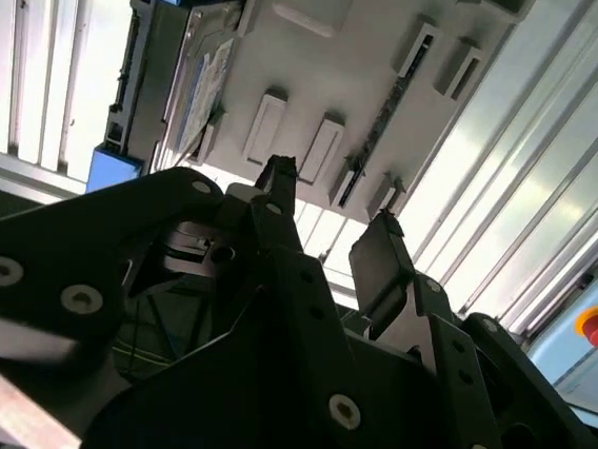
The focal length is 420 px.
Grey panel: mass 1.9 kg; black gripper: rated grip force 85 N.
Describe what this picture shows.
A black robot gripper is held in front of a grey panel with raised blocks and slots, with ridged silvery metal surfaces around it and a red and yellow object at the right edge.
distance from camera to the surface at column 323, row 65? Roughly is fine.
about 12 inches
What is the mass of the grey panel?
1.9 kg
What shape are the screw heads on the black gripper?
Round
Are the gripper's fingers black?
Yes, the gripper's fingers are black.
